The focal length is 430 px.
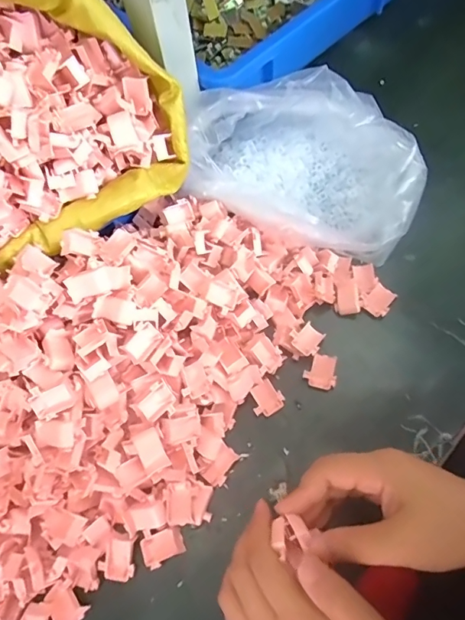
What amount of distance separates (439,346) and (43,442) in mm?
354

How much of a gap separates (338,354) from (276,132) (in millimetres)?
261

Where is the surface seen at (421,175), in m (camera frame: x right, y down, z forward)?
(0.186, -0.132, 0.426)

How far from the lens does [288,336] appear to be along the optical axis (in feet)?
1.315

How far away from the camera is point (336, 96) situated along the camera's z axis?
16.49 inches

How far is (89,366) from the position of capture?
1.139ft

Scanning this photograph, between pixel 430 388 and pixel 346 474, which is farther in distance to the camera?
pixel 430 388

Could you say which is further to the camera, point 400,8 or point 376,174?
point 400,8

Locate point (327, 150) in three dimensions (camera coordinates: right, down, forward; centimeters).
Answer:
(10.5, -17.7, 47.9)

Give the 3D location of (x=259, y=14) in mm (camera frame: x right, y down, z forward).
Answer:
(35, -377, 552)

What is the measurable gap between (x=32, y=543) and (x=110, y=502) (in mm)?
66

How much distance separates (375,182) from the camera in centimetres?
45.8

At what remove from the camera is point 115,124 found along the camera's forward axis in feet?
1.171

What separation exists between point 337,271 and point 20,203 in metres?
0.291

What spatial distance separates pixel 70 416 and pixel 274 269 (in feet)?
0.741

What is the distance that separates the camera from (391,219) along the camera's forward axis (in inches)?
16.25

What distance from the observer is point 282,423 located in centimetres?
38.7

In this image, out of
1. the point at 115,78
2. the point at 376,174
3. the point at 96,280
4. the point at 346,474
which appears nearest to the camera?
the point at 346,474

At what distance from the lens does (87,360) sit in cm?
34.7

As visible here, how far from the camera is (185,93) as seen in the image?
0.428 meters

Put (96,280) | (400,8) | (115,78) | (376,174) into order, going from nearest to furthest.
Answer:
(96,280), (115,78), (376,174), (400,8)

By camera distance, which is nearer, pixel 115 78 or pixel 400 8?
pixel 115 78

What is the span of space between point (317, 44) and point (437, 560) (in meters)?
0.545
